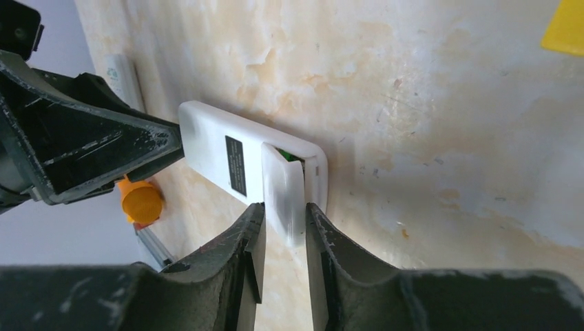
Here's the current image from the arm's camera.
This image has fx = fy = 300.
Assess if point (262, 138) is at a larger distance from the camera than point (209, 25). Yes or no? No
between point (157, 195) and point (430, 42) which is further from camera Point (157, 195)
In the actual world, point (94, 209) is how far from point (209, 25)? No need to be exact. 0.57 m
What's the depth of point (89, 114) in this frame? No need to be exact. 0.18 m
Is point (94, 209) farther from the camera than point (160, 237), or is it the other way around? Point (94, 209)
